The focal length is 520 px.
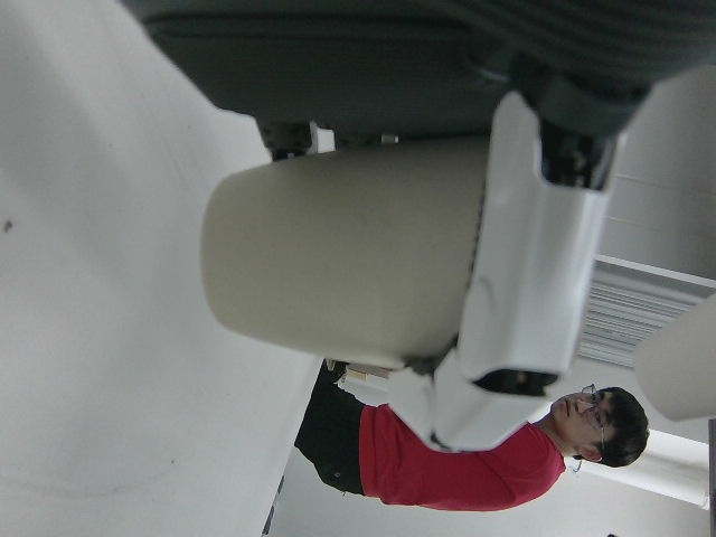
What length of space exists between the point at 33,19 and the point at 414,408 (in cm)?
29.6

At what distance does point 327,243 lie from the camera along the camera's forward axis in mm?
118

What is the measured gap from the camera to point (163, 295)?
1.553 ft

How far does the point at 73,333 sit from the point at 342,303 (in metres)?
0.324

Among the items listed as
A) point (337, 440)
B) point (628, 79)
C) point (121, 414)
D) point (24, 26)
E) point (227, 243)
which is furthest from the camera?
point (337, 440)

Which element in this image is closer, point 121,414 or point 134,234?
point 134,234

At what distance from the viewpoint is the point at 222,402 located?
677 millimetres

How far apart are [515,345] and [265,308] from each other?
6.7cm

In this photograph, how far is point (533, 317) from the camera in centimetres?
8.1

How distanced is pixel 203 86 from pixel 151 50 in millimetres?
330

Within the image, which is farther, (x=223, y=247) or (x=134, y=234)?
(x=134, y=234)

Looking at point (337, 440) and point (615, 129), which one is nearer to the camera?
point (615, 129)

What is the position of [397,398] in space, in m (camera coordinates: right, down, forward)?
(0.009, 0.031, 0.123)

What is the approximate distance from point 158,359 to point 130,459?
0.096 metres

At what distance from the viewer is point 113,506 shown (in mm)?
477

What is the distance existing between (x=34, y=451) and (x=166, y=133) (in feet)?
0.827

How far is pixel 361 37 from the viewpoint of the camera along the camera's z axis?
0.237 feet

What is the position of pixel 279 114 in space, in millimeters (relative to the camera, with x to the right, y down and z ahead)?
(-15, -29, 99)

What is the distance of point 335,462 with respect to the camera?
1.374 m

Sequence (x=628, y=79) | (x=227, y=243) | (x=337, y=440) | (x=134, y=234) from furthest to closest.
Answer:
(x=337, y=440), (x=134, y=234), (x=227, y=243), (x=628, y=79)

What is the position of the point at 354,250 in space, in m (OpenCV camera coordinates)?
(-0.001, -0.004, 0.115)

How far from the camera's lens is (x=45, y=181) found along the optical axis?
1.019 ft

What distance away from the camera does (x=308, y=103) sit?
0.307 feet
